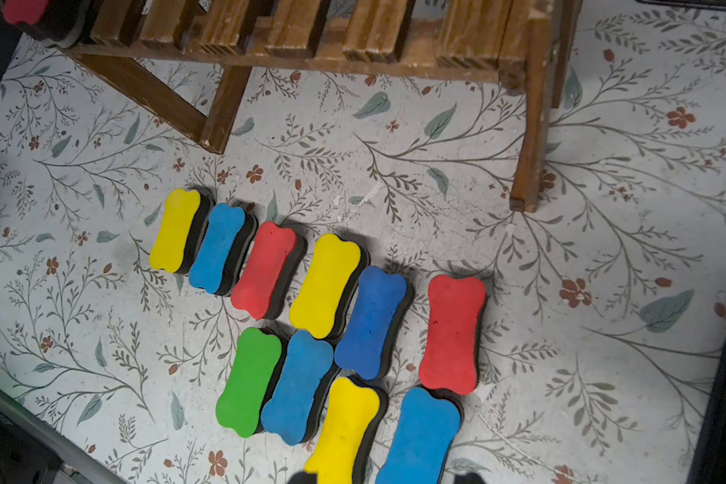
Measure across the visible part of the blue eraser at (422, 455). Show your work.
True size ≈ 3.5 cm
Edge pixels: (391, 445), (444, 463)
Apparent size = √((444 - 391)² + (463 - 445)²) = 56 px
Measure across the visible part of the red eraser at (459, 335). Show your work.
True size ≈ 3.3 cm
Edge pixels: (427, 332), (477, 337)
Apparent size = √((477 - 427)² + (337 - 332)²) = 50 px
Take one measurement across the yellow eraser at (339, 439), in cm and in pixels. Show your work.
True size ≈ 3.5 cm
Edge pixels: (321, 433), (369, 449)
Apparent size = √((369 - 321)² + (449 - 433)²) = 51 px
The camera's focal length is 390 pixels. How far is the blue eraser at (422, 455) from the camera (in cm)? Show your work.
Depth = focal length × true size / apparent size = 390 × 3.5 / 56 = 24.4 cm
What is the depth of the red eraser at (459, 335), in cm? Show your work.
Depth = focal length × true size / apparent size = 390 × 3.3 / 50 = 25.7 cm
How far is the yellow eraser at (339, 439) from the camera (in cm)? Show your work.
Depth = focal length × true size / apparent size = 390 × 3.5 / 51 = 26.8 cm
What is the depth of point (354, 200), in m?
0.324
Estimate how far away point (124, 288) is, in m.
0.383
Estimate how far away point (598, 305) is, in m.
0.252
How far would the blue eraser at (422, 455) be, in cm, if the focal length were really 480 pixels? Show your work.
Depth = focal length × true size / apparent size = 480 × 3.5 / 56 = 30.0 cm
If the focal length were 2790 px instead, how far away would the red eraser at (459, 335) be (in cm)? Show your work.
Depth = focal length × true size / apparent size = 2790 × 3.3 / 50 = 184.1 cm
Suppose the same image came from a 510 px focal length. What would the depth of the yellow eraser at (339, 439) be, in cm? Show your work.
Depth = focal length × true size / apparent size = 510 × 3.5 / 51 = 35.0 cm
